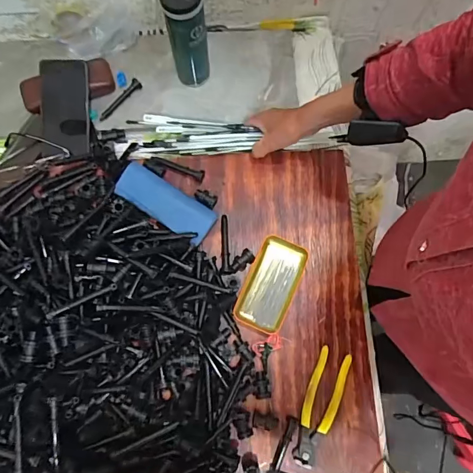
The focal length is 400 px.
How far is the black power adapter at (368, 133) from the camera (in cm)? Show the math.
Edge pixels: (329, 137), (407, 137)
Actual span across the line of sight ~ 10.1 cm
Span in pixels = 407 - 329 = 78 px
Distance = focal length * actual span / span in pixels = 400 * 10.1 / 78 = 51.8 cm
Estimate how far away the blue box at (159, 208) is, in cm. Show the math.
Edge pixels: (121, 174), (209, 231)
Actual span across the line of sight ~ 16.9 cm
Span in pixels = sqrt((209 - 121)**2 + (231 - 174)**2) = 105 px
Distance = focal length * actual span / span in pixels = 400 * 16.9 / 105 = 64.4 cm
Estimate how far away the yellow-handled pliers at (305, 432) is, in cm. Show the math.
Edge pixels: (347, 354), (309, 468)
Actual span across the line of sight ~ 17.6 cm
Span in pixels = sqrt((347 - 309)**2 + (468 - 354)**2) = 120 px
Distance = focal length * actual span / span in pixels = 400 * 17.6 / 120 = 58.7 cm
